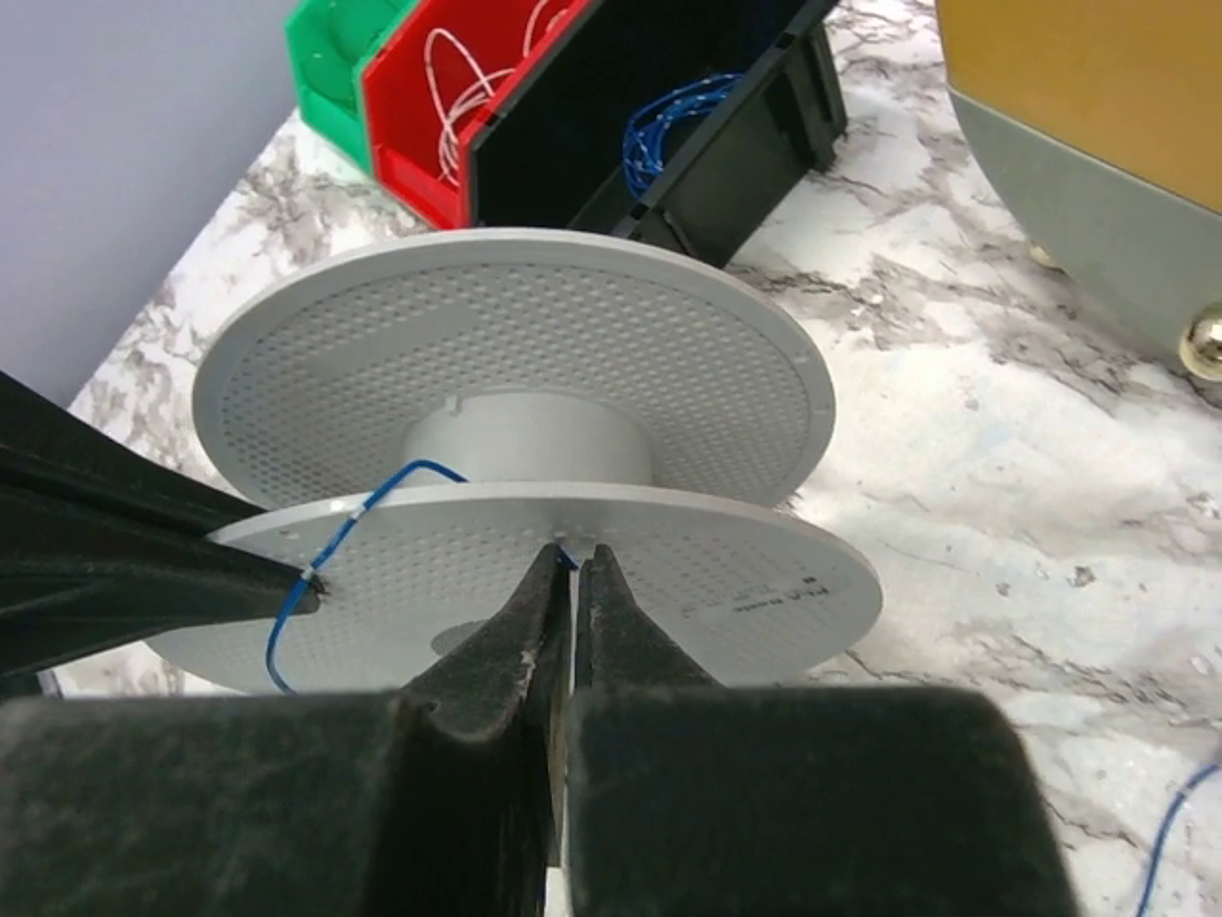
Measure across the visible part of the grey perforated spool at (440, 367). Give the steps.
Real span: about 15.2 cm
Edges: (201, 367), (823, 367)
Apparent span = 823 - 201 = 622 px
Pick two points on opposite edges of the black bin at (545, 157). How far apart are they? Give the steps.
Real span: about 17.0 cm
Edges: (480, 133), (839, 133)
Apparent span = 839 - 480 = 359 px
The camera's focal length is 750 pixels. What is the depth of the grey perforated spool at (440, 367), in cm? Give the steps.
Depth = focal length * real span / apparent span = 750 * 15.2 / 622 = 18.3 cm
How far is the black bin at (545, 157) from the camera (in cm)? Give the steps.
Depth = focal length * real span / apparent span = 750 * 17.0 / 359 = 35.5 cm
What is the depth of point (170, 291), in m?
0.60
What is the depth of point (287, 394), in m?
0.19
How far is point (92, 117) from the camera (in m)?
0.57
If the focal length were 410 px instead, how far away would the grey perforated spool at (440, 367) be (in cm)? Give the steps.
Depth = focal length * real span / apparent span = 410 * 15.2 / 622 = 10.0 cm
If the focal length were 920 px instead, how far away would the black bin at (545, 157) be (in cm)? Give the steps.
Depth = focal length * real span / apparent span = 920 * 17.0 / 359 = 43.6 cm
